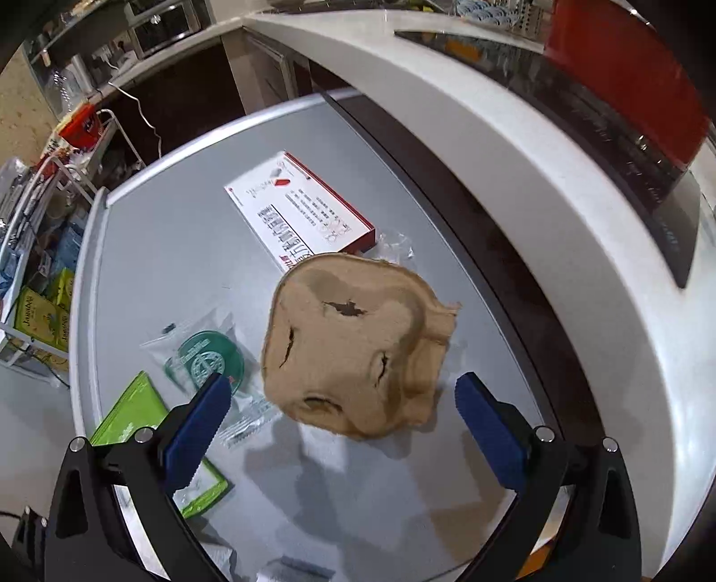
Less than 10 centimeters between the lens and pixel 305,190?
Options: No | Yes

No

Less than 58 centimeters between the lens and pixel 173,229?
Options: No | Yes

Yes

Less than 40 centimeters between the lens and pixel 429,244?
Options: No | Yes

Yes

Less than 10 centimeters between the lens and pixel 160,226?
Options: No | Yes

No

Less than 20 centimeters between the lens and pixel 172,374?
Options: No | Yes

Yes

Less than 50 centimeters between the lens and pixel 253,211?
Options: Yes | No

Yes

